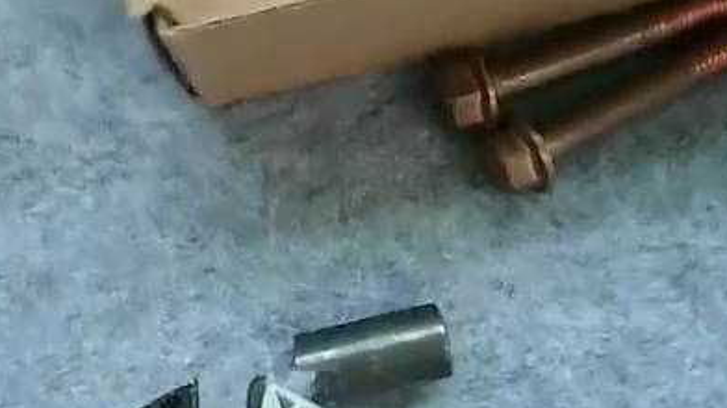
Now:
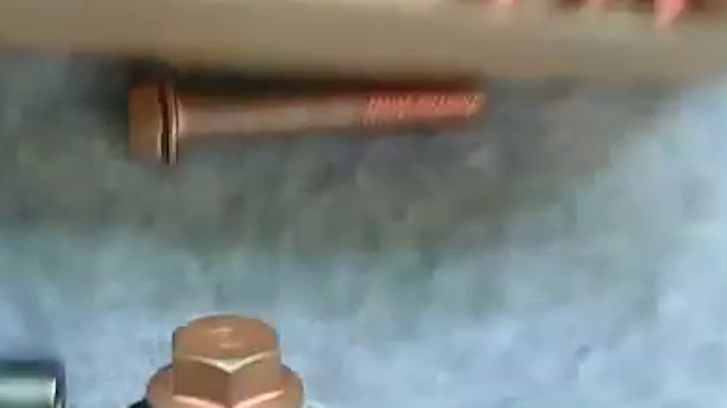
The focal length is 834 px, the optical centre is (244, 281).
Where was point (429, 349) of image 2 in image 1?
out of view
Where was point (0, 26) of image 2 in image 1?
[339, 46]
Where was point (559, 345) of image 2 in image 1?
out of view
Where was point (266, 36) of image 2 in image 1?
out of view
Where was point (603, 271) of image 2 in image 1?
out of view
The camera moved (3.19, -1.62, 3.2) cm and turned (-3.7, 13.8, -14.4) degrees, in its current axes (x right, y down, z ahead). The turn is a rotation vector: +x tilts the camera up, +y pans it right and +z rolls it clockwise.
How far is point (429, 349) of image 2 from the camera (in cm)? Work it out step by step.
Match in image 1: out of view, so can't triangulate
Depth ≈ 18.2 cm
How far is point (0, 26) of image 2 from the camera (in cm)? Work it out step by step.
Match in image 1: (339, 46)
Lens distortion: small
Corrected for the turn = (339, 46) rotated by (3.7, -13.8, 14.4) degrees = (202, -5)
Shift in x = 202 − 0 = 202 px
Pixels from centre = 202 − 244 = -42 px
Depth = (focal length × move right − pixels from centre × move ahead) ÷ shift = (834 × 3.19 − (-42) × 3.2) ÷ 202 = (2660.46 − (-134.4)) ÷ 202 = 2794.86 ÷ 202 = 13.8 cm
